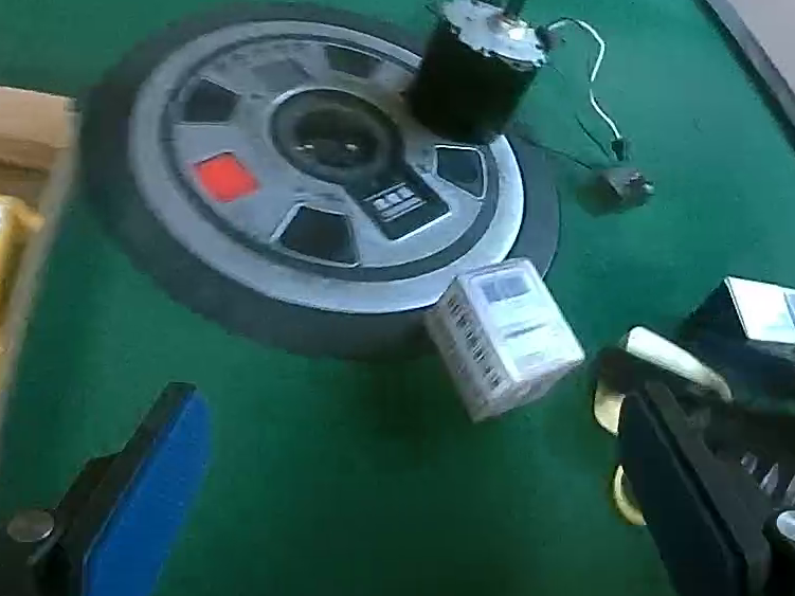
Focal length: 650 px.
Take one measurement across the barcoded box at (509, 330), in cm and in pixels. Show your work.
Physical size ≈ 4.5 cm
Edges: (444, 363), (557, 307)
Apparent size = √((557 − 444)² + (363 − 307)²) = 126 px
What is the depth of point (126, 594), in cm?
7.0
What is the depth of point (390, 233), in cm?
27.0
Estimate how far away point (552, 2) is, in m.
0.47
